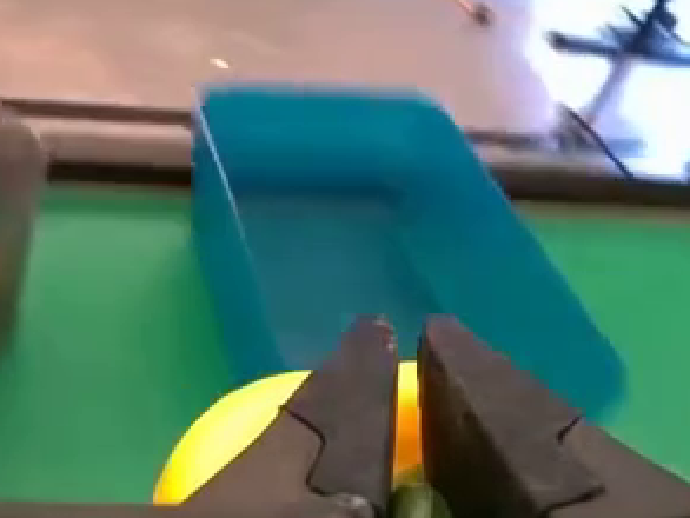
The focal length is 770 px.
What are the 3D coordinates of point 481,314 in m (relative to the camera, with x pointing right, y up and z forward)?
(0.060, -0.024, 0.346)

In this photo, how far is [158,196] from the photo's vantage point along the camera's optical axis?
391 millimetres

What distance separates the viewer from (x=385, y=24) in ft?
8.07

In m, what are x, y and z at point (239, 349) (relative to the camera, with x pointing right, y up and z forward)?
(-0.044, -0.036, 0.310)

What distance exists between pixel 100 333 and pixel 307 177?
0.13 meters

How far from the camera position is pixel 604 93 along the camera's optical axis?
7.943ft

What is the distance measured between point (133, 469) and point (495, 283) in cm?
16.9

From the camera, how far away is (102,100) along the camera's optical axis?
1.76 metres

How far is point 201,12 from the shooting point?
2195 mm

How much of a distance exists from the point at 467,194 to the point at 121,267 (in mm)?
164

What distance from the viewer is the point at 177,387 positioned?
311mm

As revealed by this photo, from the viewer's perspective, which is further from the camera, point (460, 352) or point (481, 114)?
point (481, 114)

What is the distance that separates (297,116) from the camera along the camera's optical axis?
364 millimetres

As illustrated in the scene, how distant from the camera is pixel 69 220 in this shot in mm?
360

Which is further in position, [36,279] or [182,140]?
[182,140]

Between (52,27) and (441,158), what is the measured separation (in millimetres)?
1822

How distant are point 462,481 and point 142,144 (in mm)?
357

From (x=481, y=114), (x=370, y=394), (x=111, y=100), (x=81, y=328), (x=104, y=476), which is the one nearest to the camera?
(x=370, y=394)

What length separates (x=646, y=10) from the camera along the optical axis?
9.275ft

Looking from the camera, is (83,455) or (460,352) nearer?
(460,352)

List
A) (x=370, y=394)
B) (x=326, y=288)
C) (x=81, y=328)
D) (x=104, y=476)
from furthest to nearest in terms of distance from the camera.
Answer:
1. (x=326, y=288)
2. (x=81, y=328)
3. (x=104, y=476)
4. (x=370, y=394)

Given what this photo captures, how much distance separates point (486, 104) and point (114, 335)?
2.04 m

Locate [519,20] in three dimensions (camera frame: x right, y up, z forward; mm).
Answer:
(614, 850, 2685)
